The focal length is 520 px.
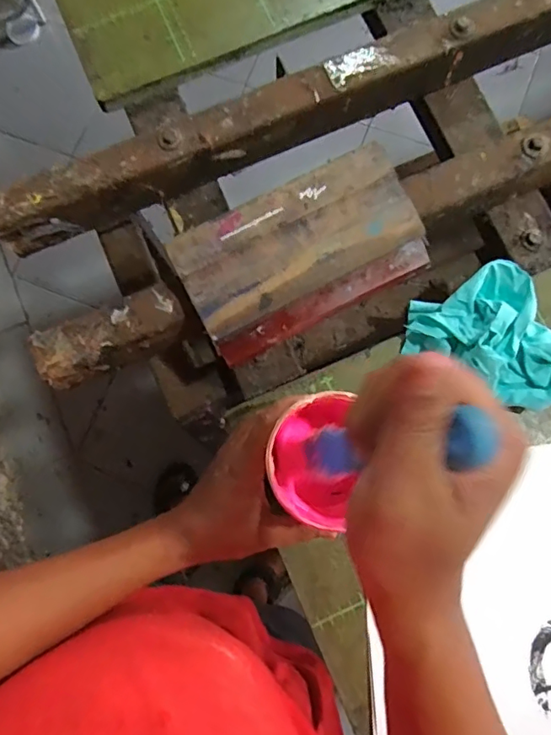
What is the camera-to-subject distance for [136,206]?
1.727ft

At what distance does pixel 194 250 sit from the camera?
16.60 inches

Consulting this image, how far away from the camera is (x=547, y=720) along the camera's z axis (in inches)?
15.85

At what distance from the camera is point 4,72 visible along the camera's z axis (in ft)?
5.251

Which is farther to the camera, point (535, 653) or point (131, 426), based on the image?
point (131, 426)

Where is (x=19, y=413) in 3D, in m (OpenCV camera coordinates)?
(-0.672, 0.121, 1.357)

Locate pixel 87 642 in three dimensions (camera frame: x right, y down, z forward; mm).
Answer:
(-127, 186, 349)

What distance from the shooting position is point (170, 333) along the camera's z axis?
0.450m

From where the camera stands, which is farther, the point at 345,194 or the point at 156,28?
the point at 156,28

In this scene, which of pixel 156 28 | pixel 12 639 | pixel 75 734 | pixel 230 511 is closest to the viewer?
pixel 75 734

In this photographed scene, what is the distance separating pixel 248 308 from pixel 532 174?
290mm

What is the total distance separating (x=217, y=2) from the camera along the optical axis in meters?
0.540

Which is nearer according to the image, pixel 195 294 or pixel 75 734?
pixel 75 734

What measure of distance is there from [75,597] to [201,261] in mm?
264

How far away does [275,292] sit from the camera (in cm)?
42.1

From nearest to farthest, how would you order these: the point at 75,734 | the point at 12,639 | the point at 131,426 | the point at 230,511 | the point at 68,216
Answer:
1. the point at 75,734
2. the point at 12,639
3. the point at 230,511
4. the point at 68,216
5. the point at 131,426

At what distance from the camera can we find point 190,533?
0.390 metres

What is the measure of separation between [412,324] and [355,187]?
0.131m

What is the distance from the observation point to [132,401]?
136.3cm

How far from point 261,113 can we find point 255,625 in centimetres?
50.0

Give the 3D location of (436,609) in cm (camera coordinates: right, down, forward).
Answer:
(6.4, 9.7, 20.6)

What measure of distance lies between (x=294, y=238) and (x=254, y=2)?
0.300 m

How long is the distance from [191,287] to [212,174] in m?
0.169
